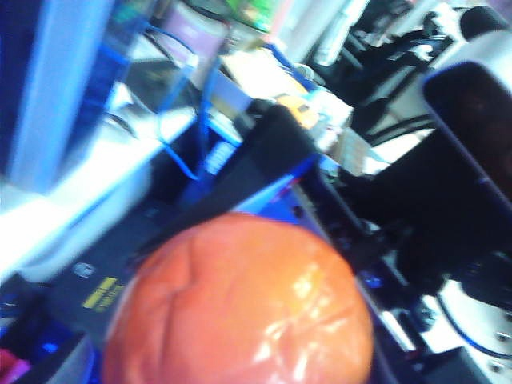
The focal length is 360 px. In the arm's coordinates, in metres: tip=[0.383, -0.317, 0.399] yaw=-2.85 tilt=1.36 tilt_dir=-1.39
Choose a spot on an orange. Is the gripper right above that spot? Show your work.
Orange: at (240, 304)
Where the gripper would land: (227, 338)
Gap right in the image ≈ -0.006 m, ignoring height (the point only appears right of the landing spot because of the viewpoint)
Gap up in the image ≈ -0.002 m
Image right, in the arm's axes = (cos(yaw), sin(yaw)) = (cos(-2.85), sin(-2.85)) = (-0.958, -0.287)
Image up, in the arm's axes = (-sin(yaw), cos(yaw)) = (0.287, -0.958)
Move = gap right · image right + gap up · image up = -0.006 · (-0.958, -0.287) + (-0.002) · (0.287, -0.958) = (0.005, 0.004) m
Goal = tip + move = (0.383, -0.317) + (0.005, 0.004) = (0.388, -0.313) m
Distance to move = √(0.005² + 0.004²) = 0.006 m
Lined up (within 0.02 m)? 0.006 < 0.02, so yes
